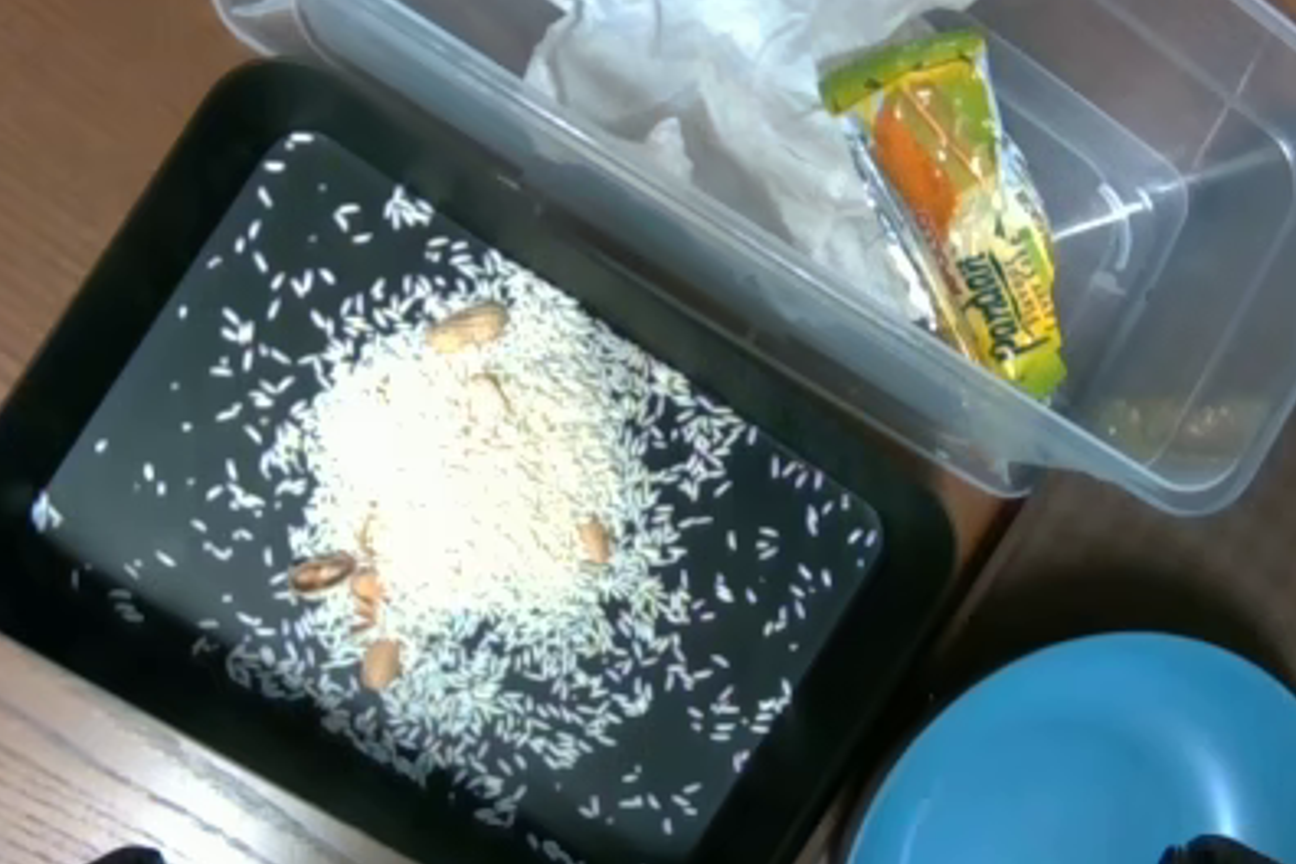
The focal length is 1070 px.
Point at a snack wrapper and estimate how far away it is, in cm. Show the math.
Position in the image: (940, 162)
Edge pixels: (897, 247), (1039, 196)
Size in the image = sqrt((1039 - 897)**2 + (247 - 196)**2) = 151 px
Actual size ~ 5.1 cm
Distance from the camera = focal length * actual size / size in the image = 1070 * 5.1 / 151 = 36.1 cm
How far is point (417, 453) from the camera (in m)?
0.353
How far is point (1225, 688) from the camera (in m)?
0.387
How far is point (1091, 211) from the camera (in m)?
0.388
